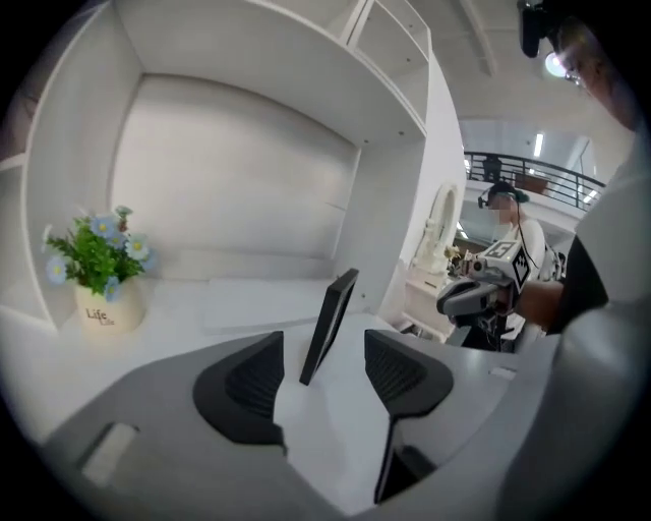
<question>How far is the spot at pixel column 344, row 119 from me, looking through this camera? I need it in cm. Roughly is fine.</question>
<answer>35 cm</answer>
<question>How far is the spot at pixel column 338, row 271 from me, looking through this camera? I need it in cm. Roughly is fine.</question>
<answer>57 cm</answer>
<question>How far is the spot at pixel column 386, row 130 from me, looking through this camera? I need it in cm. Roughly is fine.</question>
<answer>34 cm</answer>
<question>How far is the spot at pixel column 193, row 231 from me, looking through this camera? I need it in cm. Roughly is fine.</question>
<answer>31 cm</answer>
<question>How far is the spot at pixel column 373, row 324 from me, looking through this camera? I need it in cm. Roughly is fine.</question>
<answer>38 cm</answer>
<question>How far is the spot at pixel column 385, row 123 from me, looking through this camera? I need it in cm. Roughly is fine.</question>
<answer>31 cm</answer>
